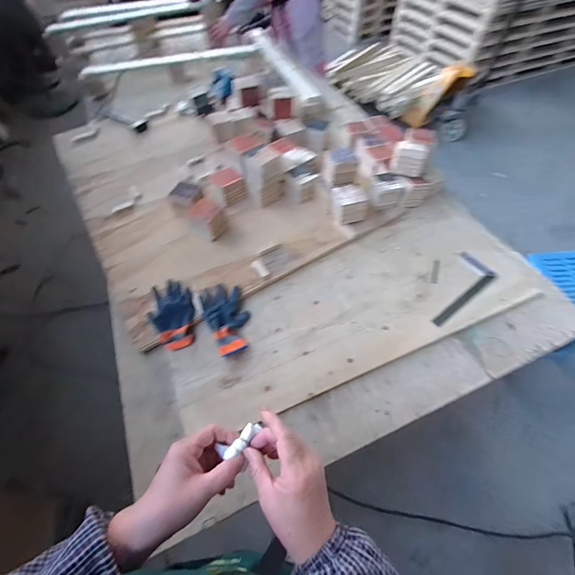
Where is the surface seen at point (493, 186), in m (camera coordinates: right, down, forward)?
(1.306, -0.640, 1.975)

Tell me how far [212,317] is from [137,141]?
87.2cm

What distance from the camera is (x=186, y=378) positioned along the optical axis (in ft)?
2.442

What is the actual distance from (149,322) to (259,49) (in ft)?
4.933

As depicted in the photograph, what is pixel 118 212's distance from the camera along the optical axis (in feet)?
3.080

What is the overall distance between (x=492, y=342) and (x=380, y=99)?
203.1 cm

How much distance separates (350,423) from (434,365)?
268 millimetres

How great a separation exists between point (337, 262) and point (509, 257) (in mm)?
533

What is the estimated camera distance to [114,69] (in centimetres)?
129.6

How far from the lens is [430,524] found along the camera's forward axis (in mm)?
1171

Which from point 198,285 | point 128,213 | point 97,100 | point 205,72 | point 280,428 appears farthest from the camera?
point 205,72

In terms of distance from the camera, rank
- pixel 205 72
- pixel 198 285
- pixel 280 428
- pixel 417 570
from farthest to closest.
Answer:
pixel 205 72
pixel 417 570
pixel 198 285
pixel 280 428

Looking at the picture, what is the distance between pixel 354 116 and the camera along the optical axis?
4.371ft

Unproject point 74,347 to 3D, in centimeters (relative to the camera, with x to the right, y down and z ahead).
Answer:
(-85.1, 23.9, 124.6)

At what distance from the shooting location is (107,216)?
91.2cm

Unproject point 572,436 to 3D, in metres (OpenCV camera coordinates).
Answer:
(1.065, 0.557, 1.160)

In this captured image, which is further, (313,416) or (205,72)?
(205,72)

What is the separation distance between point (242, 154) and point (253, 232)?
23.4 cm

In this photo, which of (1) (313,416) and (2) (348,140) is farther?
(2) (348,140)

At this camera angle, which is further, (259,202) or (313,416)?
(259,202)

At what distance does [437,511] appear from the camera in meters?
1.182

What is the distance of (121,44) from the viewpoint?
1594 millimetres

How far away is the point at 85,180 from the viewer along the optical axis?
2.900ft
